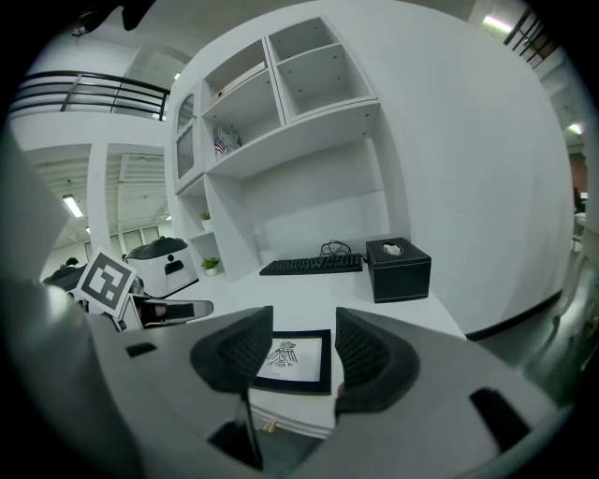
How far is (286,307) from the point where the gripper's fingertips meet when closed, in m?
0.274

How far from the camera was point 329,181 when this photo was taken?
24.92 inches

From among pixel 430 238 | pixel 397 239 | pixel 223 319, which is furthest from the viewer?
pixel 397 239

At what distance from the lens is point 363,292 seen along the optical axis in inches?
13.31

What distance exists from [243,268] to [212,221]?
0.274 meters

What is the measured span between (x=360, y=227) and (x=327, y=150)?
40.1 centimetres

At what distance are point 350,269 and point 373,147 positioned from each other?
0.524 metres

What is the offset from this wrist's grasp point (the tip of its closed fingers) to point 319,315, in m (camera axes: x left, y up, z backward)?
(-0.046, -0.117, -0.185)

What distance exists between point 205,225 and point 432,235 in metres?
0.862

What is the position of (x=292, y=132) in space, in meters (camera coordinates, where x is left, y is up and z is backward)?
(0.032, 0.355, -0.403)

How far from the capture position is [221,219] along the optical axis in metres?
0.586

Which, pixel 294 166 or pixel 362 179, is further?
pixel 294 166

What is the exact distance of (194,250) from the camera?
0.675m

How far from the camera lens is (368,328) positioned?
0.204 ft

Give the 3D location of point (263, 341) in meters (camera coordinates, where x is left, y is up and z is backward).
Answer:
(0.027, -0.071, -0.084)

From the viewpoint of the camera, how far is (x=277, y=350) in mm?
206

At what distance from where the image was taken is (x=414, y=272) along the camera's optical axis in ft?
0.788

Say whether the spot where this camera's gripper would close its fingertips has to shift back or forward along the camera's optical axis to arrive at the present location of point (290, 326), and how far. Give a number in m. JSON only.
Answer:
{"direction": "forward", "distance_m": 0.168}

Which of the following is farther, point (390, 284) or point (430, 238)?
point (430, 238)

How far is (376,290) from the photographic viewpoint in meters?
0.275

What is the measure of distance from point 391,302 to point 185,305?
14.91 inches

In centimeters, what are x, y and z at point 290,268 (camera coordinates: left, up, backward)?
(4.9, -12.0, -58.1)

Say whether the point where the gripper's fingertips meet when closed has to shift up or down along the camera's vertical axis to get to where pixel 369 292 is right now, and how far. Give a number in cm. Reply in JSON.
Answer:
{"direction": "down", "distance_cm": 8.3}

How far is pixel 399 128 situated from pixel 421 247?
1.063ft

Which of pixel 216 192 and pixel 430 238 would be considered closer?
pixel 430 238

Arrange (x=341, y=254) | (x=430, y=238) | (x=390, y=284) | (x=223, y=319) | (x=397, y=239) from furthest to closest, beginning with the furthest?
(x=341, y=254) > (x=397, y=239) > (x=430, y=238) > (x=390, y=284) > (x=223, y=319)

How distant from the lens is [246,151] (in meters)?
0.454
